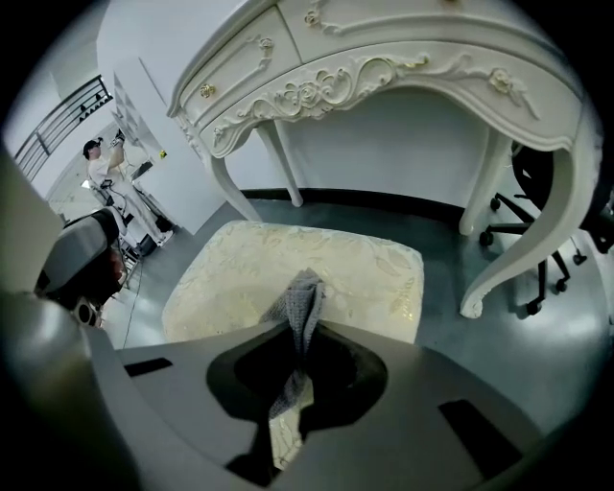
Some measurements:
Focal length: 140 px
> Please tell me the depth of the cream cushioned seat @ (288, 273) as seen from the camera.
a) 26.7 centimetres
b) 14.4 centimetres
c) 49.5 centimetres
b)
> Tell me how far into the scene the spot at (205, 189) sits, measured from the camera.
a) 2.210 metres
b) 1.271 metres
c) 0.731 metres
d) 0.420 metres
b)
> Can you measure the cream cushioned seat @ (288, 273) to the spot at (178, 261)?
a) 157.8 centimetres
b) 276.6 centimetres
a)
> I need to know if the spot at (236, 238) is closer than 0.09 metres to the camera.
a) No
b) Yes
a)
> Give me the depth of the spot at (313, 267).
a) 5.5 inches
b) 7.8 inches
a)
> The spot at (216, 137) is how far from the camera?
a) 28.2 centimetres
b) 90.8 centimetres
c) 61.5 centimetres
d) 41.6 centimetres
a)
